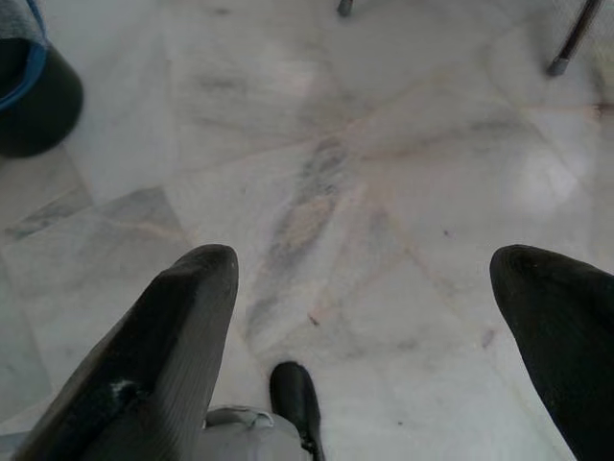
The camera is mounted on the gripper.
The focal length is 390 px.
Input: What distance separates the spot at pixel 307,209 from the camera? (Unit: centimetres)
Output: 66.5 cm.
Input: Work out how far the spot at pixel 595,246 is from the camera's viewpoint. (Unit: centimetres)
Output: 62.0 cm.
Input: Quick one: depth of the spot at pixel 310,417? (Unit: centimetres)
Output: 57.8 cm.
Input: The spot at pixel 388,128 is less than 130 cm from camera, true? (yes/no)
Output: Yes.
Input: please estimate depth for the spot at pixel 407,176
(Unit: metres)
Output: 0.659 m.
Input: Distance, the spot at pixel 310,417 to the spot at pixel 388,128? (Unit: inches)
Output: 19.0 in.
